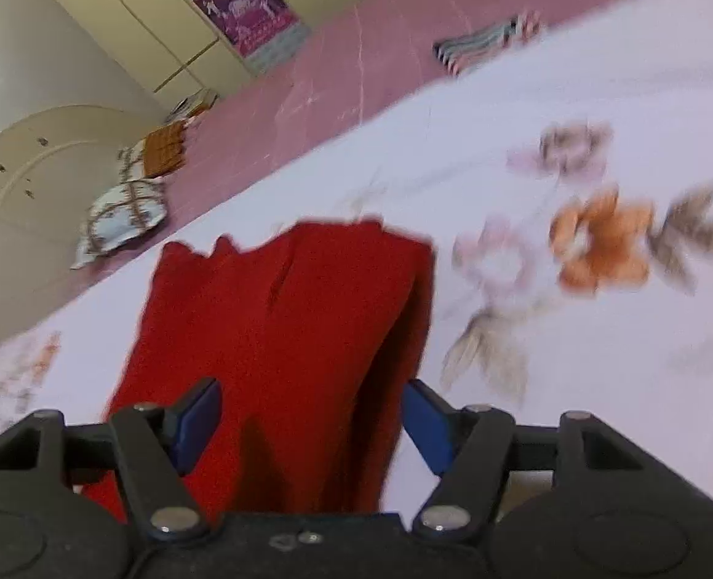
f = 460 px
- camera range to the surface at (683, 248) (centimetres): 15.7
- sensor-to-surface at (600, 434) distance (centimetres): 8.1
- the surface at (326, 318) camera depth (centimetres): 19.5
